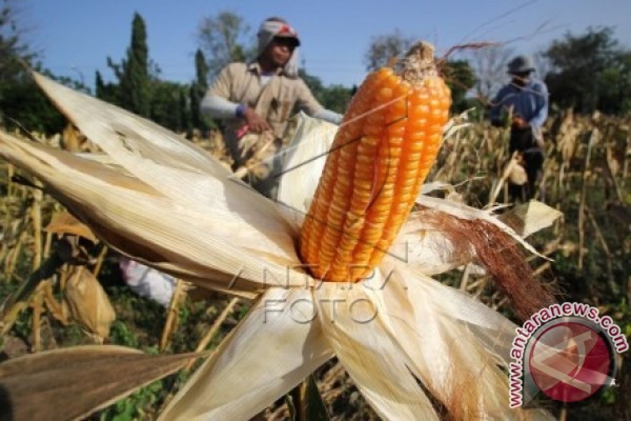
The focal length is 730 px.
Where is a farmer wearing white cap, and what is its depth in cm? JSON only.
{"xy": [262, 102], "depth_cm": 359.7}
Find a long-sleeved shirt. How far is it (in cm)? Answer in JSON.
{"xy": [261, 97], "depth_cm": 358.9}
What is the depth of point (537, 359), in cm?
164.3
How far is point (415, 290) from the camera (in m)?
1.67
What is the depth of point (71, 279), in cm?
206.7
